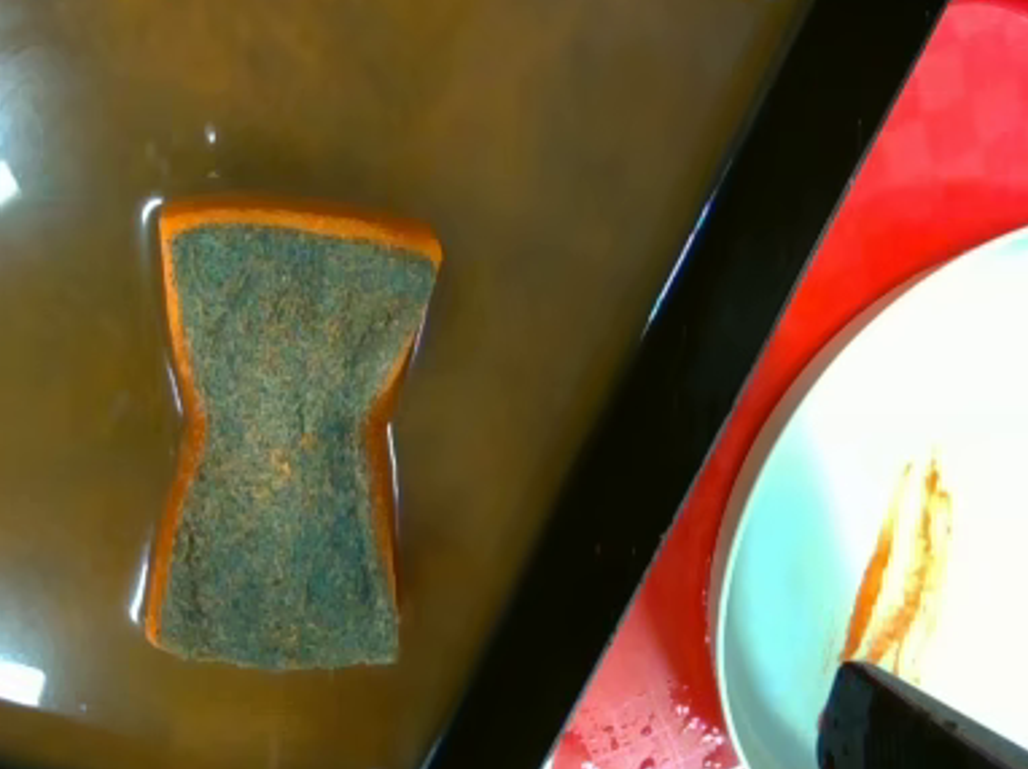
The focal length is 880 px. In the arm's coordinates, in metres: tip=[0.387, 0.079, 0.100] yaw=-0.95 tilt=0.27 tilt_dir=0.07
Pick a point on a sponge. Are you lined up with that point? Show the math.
Sponge: at (286, 442)
Going straight down, the gripper lands at: (328, 481)
Error right in the picture ~ -0.007 m
Error up in the picture ~ 0.009 m
Picture right, in the arm's axes = (cos(yaw), sin(yaw)) = (cos(-0.95), sin(-0.95)) = (0.582, -0.813)
Picture up, in the arm's axes = (-sin(yaw), cos(yaw)) = (0.813, 0.582)
Move = error right * picture right + error up * picture up = -0.007 * (0.582, -0.813) + 0.009 * (0.813, 0.582) = (0.003, 0.011) m
New position = tip + move = (0.387, 0.079) + (0.003, 0.011) = (0.390, 0.090) m
Distance to move = sqrt(0.003**2 + 0.011**2) = 0.011 m
Lined up (within 0.02 m)? 0.011 < 0.02, so yes
